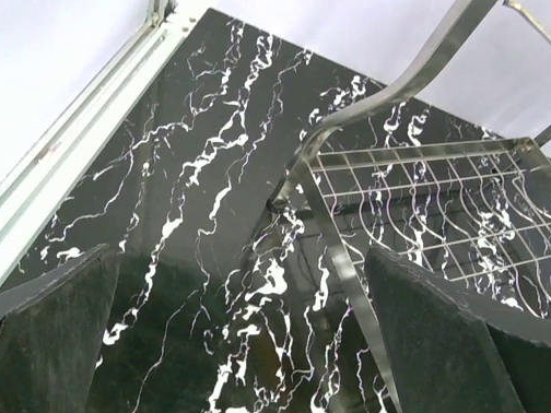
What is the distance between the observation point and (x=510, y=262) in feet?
1.890

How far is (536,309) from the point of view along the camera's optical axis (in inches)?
21.44

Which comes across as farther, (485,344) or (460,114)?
(460,114)

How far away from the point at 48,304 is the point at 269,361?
34.2cm

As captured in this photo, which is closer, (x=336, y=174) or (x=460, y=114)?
(x=336, y=174)

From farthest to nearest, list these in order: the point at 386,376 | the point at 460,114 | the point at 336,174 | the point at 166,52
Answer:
1. the point at 460,114
2. the point at 166,52
3. the point at 336,174
4. the point at 386,376

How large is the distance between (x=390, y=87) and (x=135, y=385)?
0.319m

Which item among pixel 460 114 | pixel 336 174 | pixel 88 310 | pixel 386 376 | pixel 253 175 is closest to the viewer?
pixel 88 310

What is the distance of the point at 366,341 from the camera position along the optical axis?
1.370 ft

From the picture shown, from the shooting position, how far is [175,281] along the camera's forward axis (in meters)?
0.422

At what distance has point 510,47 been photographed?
24.15 inches

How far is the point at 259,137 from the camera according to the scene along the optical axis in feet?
1.845

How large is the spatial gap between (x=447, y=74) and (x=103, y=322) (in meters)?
0.671

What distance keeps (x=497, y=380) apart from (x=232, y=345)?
0.354m

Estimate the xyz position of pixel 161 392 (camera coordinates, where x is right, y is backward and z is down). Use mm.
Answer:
(-99, -364, 162)

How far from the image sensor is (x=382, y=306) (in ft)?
0.454

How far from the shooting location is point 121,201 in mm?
451

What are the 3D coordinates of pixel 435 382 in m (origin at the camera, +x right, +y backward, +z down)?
(0.037, -0.100, 0.041)

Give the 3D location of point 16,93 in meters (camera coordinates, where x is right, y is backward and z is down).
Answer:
(-0.269, -0.425, -0.118)

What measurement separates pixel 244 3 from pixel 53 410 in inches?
26.70

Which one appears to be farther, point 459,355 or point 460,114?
point 460,114

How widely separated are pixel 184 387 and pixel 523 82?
62.9 cm

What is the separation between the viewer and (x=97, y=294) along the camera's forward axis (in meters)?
0.124
